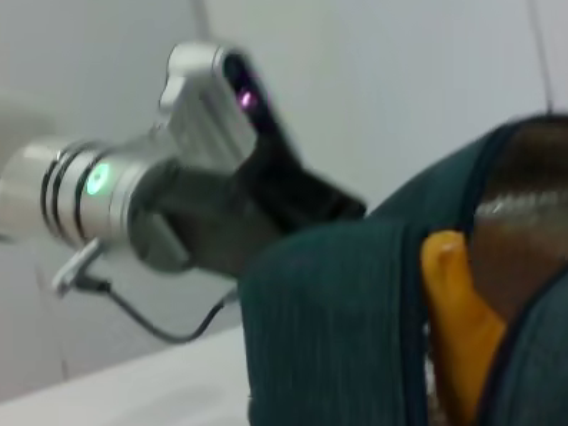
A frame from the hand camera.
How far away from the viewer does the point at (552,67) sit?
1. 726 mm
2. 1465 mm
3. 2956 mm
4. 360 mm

1

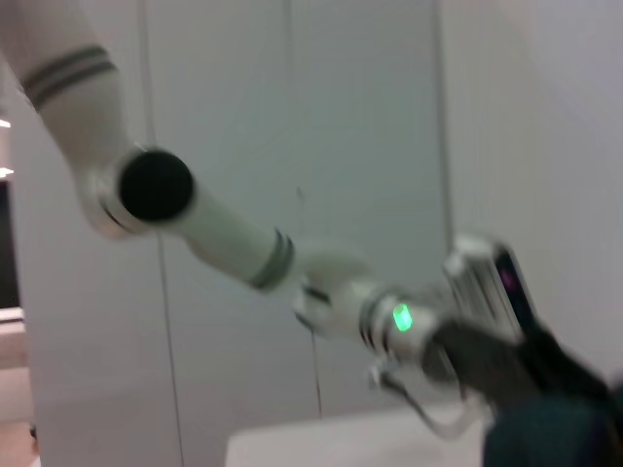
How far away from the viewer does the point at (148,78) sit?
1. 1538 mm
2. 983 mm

1

